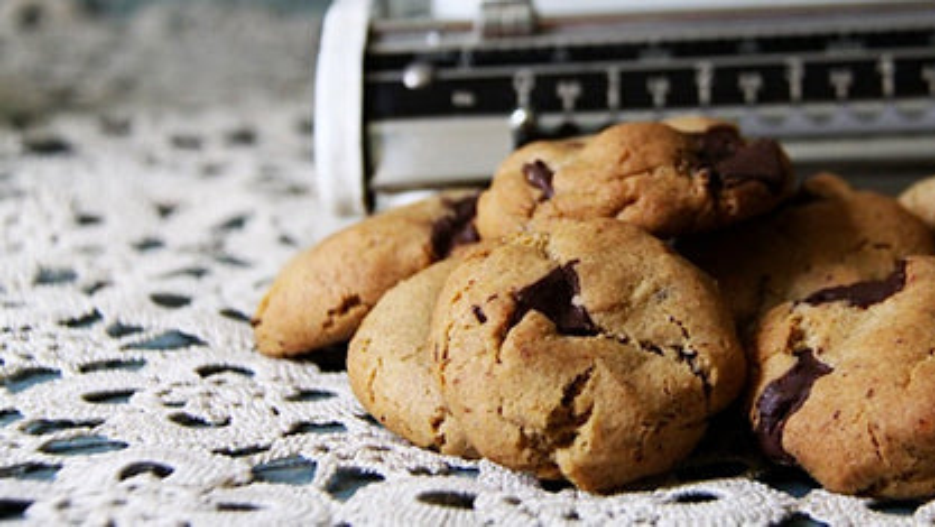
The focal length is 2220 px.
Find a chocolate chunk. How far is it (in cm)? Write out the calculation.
Position in the image: (785, 402)
Endpoints: (763, 449), (810, 350)
Size in pixels = √((810 - 763)² + (449 - 350)²) = 110 px
True size ≈ 2.1 cm
Depth = focal length · true size / size in pixels = 2220 · 2.1 / 110 = 42.4 cm
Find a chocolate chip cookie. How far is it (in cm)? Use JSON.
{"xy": [915, 382], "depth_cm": 40.7}
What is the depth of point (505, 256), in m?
0.433
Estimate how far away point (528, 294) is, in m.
0.422
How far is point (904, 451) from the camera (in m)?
0.403
